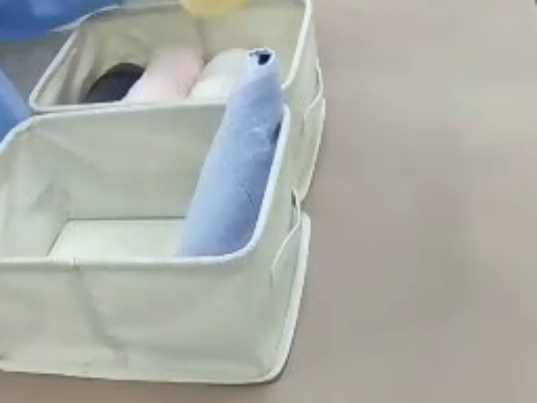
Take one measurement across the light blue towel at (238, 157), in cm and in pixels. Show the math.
Actual size ≈ 5.4 cm
Edge pixels: (210, 149), (270, 168)
Apparent size = √((270 − 210)² + (168 − 149)²) = 63 px
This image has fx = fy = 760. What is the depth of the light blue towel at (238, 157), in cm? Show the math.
Distance = focal length × actual size / apparent size = 760 × 5.4 / 63 = 65.1 cm
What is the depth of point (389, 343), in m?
0.626
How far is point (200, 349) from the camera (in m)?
0.609
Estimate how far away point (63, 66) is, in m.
0.846
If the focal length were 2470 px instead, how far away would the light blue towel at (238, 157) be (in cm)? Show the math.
Distance = focal length × actual size / apparent size = 2470 × 5.4 / 63 = 211.7 cm
